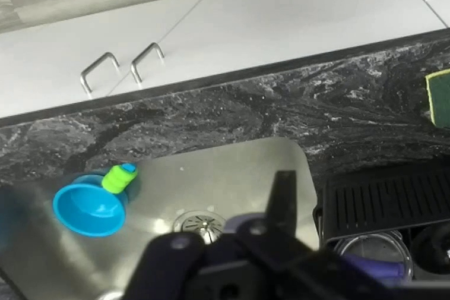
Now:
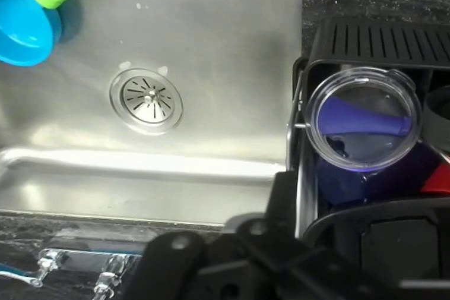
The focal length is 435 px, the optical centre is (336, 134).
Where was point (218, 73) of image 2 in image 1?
[253, 200]
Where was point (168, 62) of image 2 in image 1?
[213, 201]
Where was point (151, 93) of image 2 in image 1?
[204, 224]
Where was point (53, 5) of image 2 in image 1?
[120, 190]
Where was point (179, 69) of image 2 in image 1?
[223, 204]
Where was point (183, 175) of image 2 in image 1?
hidden
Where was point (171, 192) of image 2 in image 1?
out of view
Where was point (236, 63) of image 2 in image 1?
[266, 190]
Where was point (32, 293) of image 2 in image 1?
out of view
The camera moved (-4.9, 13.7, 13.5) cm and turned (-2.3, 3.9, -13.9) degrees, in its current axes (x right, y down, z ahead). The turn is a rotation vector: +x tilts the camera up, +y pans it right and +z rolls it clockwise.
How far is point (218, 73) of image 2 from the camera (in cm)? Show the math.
In image 1: (253, 200)
Lens distortion: small
Corrected for the turn = (253, 200) rotated by (2.3, -3.9, 13.9) degrees = (211, 158)
Disparity in y = 158 - 73 = 85 px
Pixels from centre = 158 - 134 = 24 px
Depth = (focal length * move down - pixels from centre * move ahead) / disparity = (435 * 13.7 - 24 * 13.5) / 85 = (5959.5 - 324) / 85 = 5635.5 / 85 = 66.3 cm
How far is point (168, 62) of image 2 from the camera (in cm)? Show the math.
In image 1: (213, 201)
Lens distortion: small
Corrected for the turn = (213, 201) rotated by (2.3, -3.9, 13.9) degrees = (170, 149)
Disparity in y = 149 - 62 = 87 px
Pixels from centre = 149 - 134 = 15 px
Depth = (focal length * move down - pixels from centre * move ahead) / disparity = (435 * 13.7 - 15 * 13.5) / 87 = (5959.5 - 202.5) / 87 = 5757 / 87 = 66.2 cm
